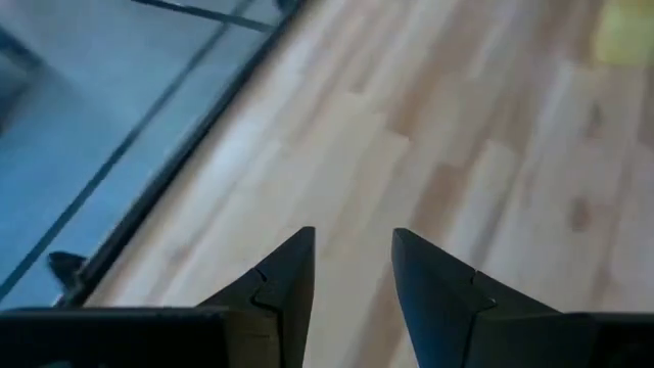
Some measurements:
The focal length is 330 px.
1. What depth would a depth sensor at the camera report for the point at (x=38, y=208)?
~177.9cm
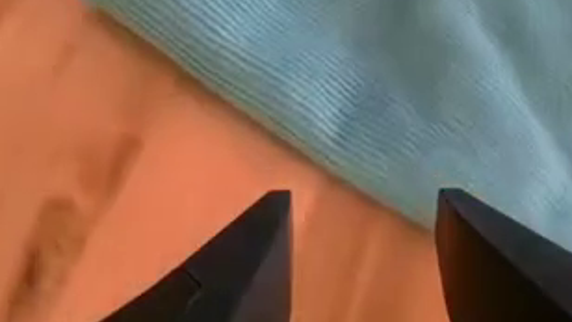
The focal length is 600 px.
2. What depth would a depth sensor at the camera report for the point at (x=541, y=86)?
~16.7cm
